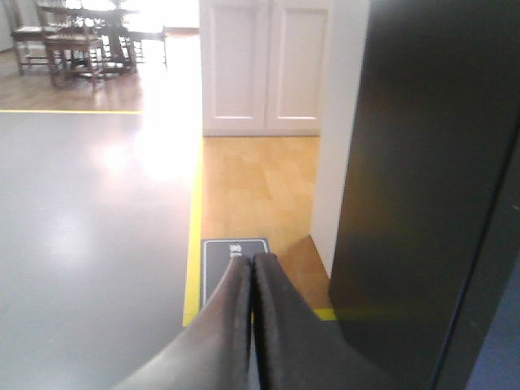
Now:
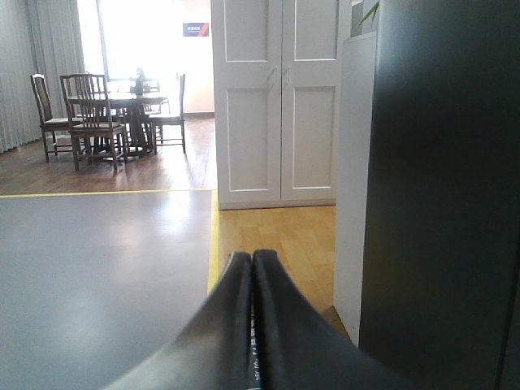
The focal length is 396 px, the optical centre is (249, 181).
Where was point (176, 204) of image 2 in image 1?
[159, 127]
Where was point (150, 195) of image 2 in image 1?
[132, 117]
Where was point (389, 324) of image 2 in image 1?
[361, 256]
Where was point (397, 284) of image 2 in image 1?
[373, 222]
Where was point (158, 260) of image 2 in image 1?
[142, 184]
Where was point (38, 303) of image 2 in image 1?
[23, 222]
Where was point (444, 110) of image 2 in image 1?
[440, 58]
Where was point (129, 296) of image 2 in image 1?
[114, 218]
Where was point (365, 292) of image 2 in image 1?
[341, 226]
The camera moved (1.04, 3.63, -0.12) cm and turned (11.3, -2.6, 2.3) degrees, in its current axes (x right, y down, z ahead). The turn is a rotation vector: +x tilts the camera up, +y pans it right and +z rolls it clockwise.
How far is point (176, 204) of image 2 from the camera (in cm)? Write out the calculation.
In image 1: (159, 127)
Lens distortion: small
Without the rotation = (159, 127) rotated by (-11.3, 2.6, -2.3) degrees = (178, 209)
Disparity in y = 209 − 204 = 5 px, too small to triangulate
Depth by eye ≈ 278.6 cm
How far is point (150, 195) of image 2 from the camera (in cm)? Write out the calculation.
In image 1: (132, 117)
Lens distortion: small
Without the rotation = (132, 117) rotated by (-11.3, 2.6, -2.3) degrees = (152, 200)
Disparity in y = 200 − 195 = 5 px, too small to triangulate
Depth by eye ≈ 302.0 cm
